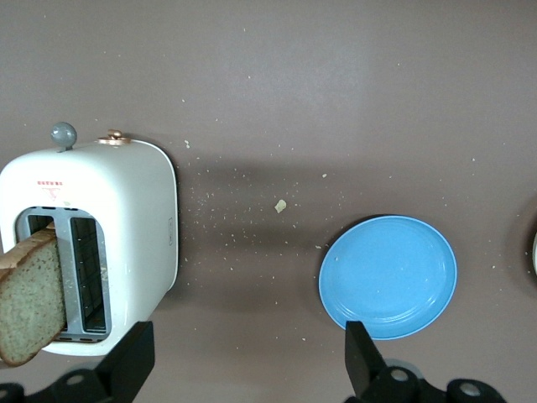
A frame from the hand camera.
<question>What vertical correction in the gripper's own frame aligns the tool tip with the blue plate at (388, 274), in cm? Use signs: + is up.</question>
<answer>-7.0</answer>
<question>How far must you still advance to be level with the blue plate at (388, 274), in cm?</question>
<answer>31.6</answer>
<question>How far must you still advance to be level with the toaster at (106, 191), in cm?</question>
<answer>14.6</answer>
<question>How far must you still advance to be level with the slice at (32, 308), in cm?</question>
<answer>12.8</answer>
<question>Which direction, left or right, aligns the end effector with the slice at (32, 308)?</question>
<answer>left</answer>
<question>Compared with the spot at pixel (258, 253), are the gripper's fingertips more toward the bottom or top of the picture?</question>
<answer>bottom</answer>
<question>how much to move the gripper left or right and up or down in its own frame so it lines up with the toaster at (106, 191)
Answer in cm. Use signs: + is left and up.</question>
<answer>14.4, 6.3</answer>
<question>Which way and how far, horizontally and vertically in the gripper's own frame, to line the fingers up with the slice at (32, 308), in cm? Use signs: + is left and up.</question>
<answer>20.9, -4.4</answer>
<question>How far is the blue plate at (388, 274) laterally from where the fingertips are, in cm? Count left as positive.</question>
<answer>-18.5</answer>
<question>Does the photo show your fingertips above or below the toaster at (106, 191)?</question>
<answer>below</answer>
